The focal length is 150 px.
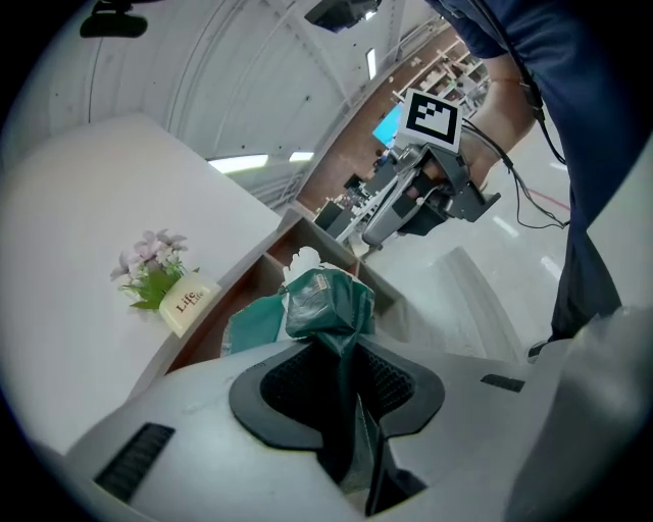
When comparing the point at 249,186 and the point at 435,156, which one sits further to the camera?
the point at 249,186

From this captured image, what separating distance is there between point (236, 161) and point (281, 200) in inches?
109.82

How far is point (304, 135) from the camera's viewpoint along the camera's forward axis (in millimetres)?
3025

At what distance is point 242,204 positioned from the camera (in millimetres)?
569

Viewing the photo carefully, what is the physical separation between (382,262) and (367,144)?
3.635 m

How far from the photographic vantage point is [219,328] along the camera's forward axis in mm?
299

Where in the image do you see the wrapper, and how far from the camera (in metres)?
(330, 305), 0.097 metres

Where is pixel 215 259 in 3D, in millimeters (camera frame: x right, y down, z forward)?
(-323, 0, 380)

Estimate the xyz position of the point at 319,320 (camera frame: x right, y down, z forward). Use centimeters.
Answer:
(-0.6, 3.8, 9.3)

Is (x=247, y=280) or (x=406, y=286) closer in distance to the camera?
(x=247, y=280)

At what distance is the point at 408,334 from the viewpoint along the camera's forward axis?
49.4 centimetres

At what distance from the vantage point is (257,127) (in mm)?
1770

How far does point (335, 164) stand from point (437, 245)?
3.959 meters

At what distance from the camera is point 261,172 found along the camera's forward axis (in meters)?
2.776

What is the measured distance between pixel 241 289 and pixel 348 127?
520.5cm

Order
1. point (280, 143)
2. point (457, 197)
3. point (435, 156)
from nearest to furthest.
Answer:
point (435, 156) < point (457, 197) < point (280, 143)

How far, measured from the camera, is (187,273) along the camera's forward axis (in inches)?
9.17

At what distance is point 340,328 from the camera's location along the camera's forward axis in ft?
0.297
